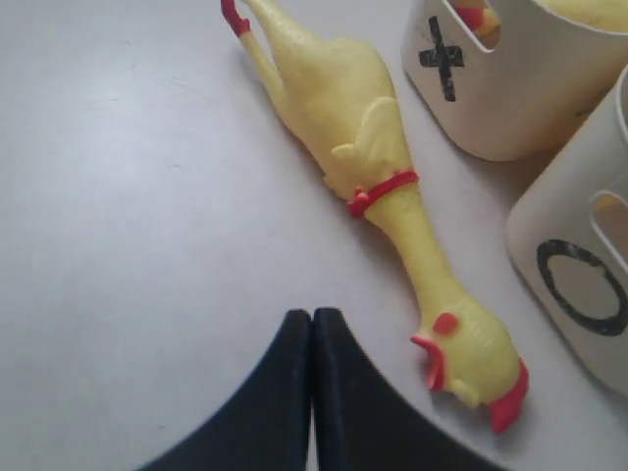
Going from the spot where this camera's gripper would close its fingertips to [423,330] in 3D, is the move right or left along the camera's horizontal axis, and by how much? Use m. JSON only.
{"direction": "right", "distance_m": 0.069}

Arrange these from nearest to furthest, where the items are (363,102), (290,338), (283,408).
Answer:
(283,408) → (290,338) → (363,102)

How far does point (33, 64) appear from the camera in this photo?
0.39 meters

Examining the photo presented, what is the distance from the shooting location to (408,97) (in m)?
0.42

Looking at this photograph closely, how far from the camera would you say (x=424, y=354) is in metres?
0.32

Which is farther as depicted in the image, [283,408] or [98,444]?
[98,444]

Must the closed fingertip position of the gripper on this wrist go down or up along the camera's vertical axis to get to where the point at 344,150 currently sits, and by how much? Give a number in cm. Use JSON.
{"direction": "up", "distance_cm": 7.3}

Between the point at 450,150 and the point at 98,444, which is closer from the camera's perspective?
the point at 98,444

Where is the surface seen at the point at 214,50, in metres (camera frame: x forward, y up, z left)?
(0.424, 0.143, 0.086)

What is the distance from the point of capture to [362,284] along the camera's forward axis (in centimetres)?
33.6

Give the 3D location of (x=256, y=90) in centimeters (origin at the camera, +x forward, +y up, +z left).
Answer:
(40.8, 10.5, 4.7)

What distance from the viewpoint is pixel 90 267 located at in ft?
1.05

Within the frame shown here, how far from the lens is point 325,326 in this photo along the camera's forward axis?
10.4 cm

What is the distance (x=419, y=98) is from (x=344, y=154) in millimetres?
148

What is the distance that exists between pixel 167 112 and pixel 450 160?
0.23 metres

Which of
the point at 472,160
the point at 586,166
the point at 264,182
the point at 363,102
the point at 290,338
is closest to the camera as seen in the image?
the point at 290,338

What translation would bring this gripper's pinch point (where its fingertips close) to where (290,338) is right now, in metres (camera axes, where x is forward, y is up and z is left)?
(-0.021, 0.007, 0.004)

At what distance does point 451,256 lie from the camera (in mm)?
355

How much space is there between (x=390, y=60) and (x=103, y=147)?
25.6 centimetres

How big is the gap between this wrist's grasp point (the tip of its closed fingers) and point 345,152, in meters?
0.20

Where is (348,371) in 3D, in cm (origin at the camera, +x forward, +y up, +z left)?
(8.6, -2.8, -0.6)

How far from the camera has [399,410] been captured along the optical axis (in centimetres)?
7.4

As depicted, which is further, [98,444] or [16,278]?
[16,278]

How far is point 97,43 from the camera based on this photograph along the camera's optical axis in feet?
1.35

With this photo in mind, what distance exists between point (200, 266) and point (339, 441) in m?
0.28

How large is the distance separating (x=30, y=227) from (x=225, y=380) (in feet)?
0.55

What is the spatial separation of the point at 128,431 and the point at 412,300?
0.636ft
